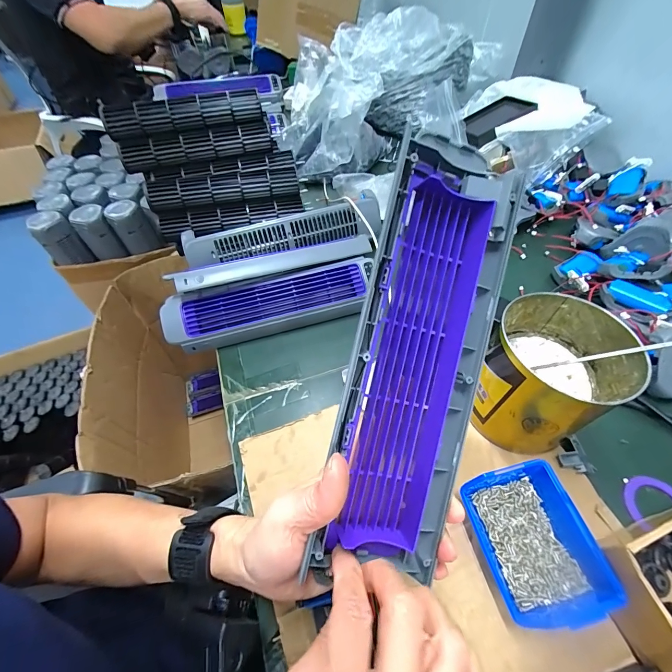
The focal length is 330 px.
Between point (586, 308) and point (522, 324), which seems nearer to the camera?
point (586, 308)

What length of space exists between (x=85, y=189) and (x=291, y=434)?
2.734ft

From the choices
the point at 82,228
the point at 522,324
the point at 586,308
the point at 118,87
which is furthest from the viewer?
the point at 118,87

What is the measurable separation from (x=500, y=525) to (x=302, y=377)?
0.256m

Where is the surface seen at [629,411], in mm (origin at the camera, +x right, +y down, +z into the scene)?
(344, 88, 384)

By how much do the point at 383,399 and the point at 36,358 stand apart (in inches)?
45.06

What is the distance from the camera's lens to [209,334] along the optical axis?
42.6 centimetres

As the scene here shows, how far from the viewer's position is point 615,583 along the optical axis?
0.250m

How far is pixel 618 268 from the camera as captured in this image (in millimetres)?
450

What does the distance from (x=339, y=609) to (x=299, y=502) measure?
0.053m

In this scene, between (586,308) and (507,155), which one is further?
(507,155)

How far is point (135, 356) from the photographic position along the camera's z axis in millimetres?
835

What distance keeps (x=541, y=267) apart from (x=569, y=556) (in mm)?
409

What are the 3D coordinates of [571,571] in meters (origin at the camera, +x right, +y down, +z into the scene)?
(0.200, 0.200, 0.278)

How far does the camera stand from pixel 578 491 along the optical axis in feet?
1.085

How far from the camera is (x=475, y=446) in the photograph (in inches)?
14.52

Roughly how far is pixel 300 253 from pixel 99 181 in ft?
2.273

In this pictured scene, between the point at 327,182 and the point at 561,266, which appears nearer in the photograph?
the point at 561,266

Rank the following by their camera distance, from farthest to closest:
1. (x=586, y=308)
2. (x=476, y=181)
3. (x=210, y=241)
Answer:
(x=210, y=241) → (x=586, y=308) → (x=476, y=181)

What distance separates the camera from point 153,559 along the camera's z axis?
23.9cm

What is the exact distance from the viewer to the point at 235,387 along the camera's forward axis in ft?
1.345

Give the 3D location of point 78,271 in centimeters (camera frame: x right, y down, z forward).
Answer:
(-64.6, -16.3, 82.1)

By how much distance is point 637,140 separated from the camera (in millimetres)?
637
